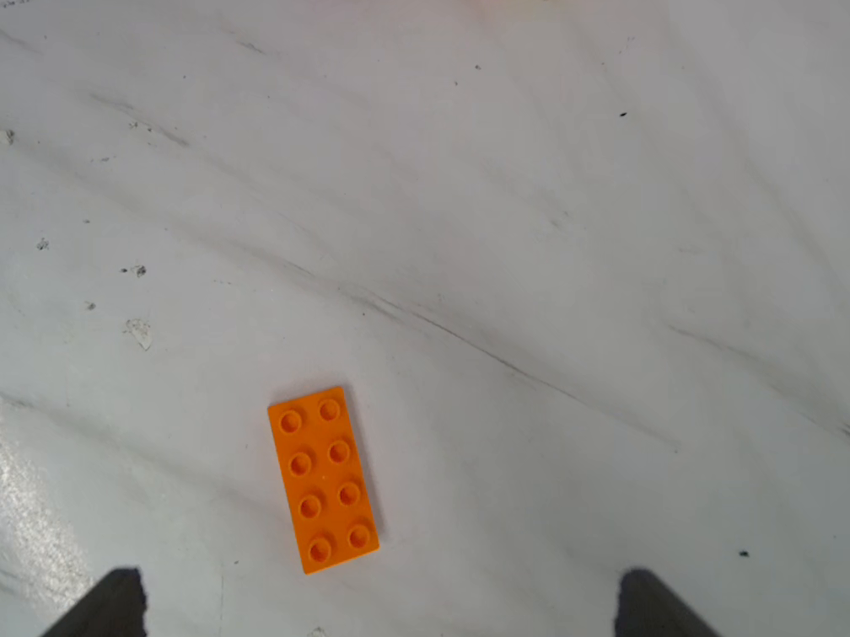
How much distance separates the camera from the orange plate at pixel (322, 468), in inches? The camera is 9.1 in from the orange plate at pixel (322, 468).
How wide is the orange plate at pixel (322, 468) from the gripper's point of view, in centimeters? Somewhere near 3.2 cm.
